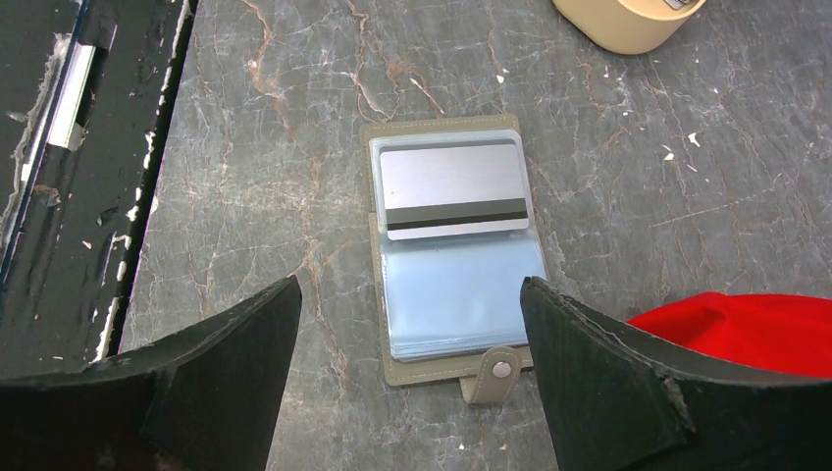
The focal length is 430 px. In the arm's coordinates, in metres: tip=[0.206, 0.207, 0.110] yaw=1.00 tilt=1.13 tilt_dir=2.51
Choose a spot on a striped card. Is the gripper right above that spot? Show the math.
Striped card: pixel (451, 186)
Spot straight below the gripper: (390, 305)
Gap right in the image ≈ 0.036 m
Gap up in the image ≈ 0.070 m
Image right, in the arm's axes = (cos(yaw), sin(yaw)) = (cos(1.00), sin(1.00)) = (0.540, 0.841)
Image up, in the arm's axes = (-sin(yaw), cos(yaw)) = (-0.841, 0.540)
Move = gap right × image right + gap up × image up = 0.036 × (0.540, 0.841) + 0.070 × (-0.841, 0.540) = (-0.039, 0.068) m
Target = tip + move = (0.206, 0.207) + (-0.039, 0.068) = (0.167, 0.275) m
Distance to move = √((-0.039)² + 0.068²) = 0.078 m
Lined up (within 0.02 m)? 0.078 ≥ 0.02, so no
